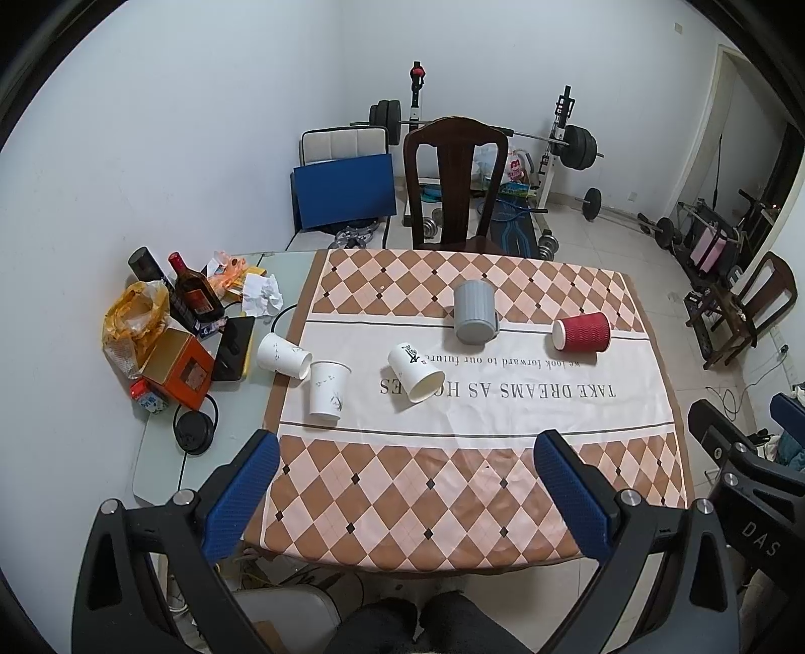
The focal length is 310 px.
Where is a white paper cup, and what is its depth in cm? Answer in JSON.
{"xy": [420, 378], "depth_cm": 48.2}
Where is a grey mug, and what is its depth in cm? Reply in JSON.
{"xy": [476, 323], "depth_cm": 54.4}
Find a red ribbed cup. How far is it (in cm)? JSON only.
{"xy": [585, 332], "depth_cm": 53.5}
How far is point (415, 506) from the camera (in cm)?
43.0
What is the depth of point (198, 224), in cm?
62.3
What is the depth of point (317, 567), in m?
0.876
